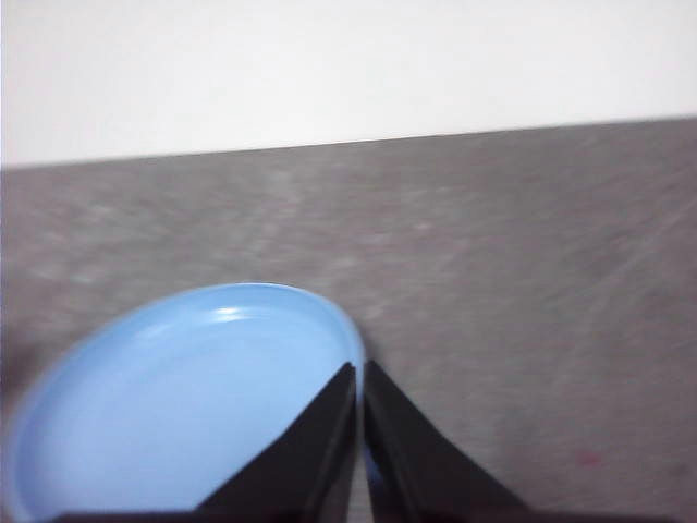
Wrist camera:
distance from the surface at <330, 76> to the plate @ <180, 408> = 51.4 cm
true distance the surface at <342, 392> to the surface at <626, 387> = 23.4 cm
measured depth of the surface at <200, 143> = 76.7 cm
farther one between the surface at <626, 387> and the surface at <342, 392> = the surface at <626, 387>
measured depth of the plate @ <180, 408> = 30.6 cm
sensor-to-surface at <662, 41> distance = 59.3 cm
